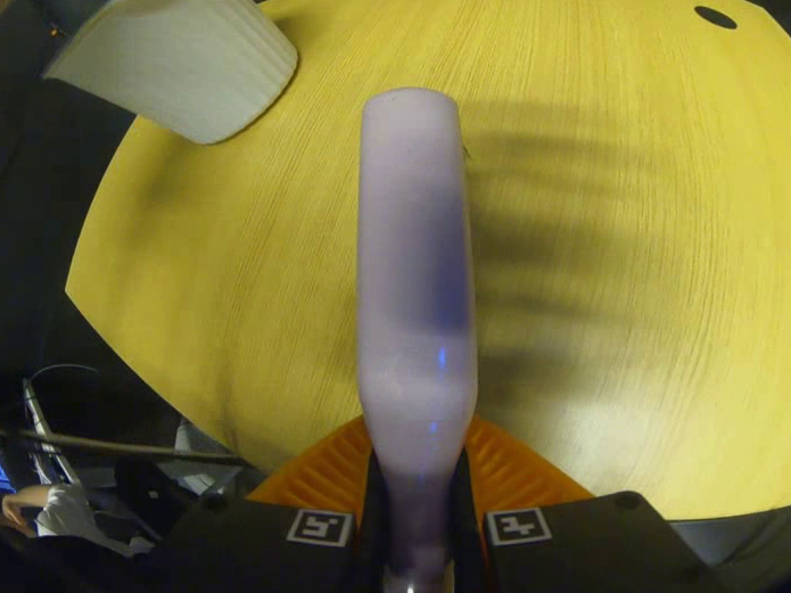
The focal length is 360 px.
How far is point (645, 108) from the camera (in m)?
0.141
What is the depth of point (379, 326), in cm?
9.4
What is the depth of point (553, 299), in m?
0.149
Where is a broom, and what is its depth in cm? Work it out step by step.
Pixel: (413, 277)
Edges: (357, 382), (477, 379)
Apparent size = √((477 − 357)² + (382 − 379)²) = 120 px
Actual size ≈ 3.2 cm
Distance from the camera = focal length × actual size ÷ apparent size = 360 × 3.2 ÷ 120 = 9.6 cm
